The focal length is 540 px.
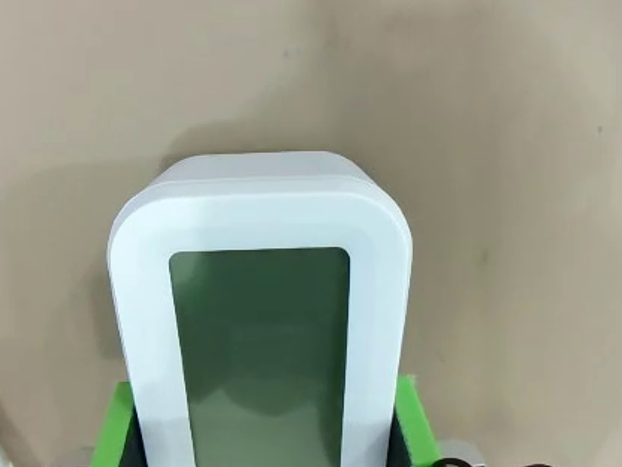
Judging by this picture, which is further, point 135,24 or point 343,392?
point 135,24

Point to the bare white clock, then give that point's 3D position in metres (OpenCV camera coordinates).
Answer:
(257, 328), at (-0.011, 0.020, 0.112)

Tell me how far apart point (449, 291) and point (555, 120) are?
0.068 m

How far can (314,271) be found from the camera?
10.9 centimetres

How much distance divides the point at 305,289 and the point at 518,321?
11.3cm

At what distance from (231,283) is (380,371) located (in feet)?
0.127

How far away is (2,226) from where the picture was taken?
162mm

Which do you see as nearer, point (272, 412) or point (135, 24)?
point (272, 412)

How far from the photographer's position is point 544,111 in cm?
16.4

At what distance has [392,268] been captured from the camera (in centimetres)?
10.9

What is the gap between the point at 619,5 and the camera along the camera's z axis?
15.3 cm

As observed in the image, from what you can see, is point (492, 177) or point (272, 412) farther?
point (492, 177)

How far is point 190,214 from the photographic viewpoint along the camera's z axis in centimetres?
10.3

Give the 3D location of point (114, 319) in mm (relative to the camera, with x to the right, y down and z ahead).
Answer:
(-67, 29, 176)

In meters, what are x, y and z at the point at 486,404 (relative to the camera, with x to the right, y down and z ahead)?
(0.071, 0.067, 0.202)

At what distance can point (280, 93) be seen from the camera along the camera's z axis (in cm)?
15.6

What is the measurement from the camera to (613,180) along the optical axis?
0.570ft

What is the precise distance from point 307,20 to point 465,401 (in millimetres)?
149
